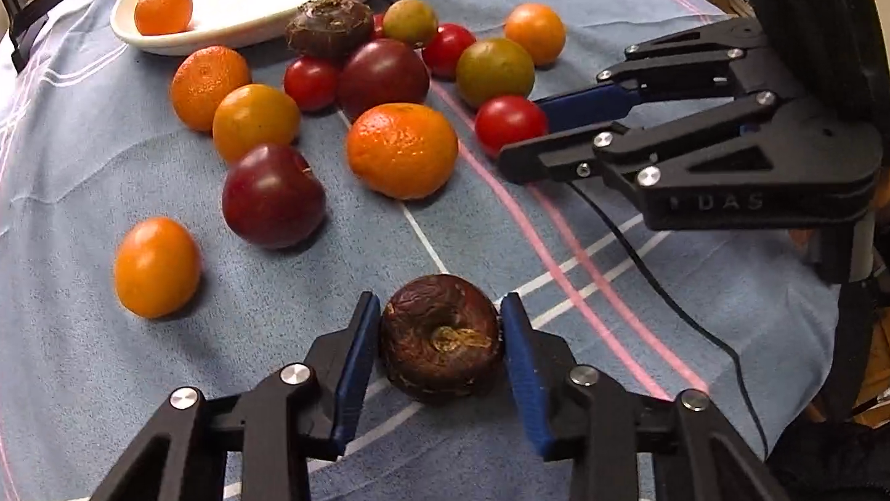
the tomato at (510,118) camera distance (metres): 0.151
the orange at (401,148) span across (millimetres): 41
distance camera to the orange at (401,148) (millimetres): 131
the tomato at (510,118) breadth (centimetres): 3.0
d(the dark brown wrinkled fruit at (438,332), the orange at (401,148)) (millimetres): 63
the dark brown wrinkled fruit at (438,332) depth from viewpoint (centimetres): 10.9
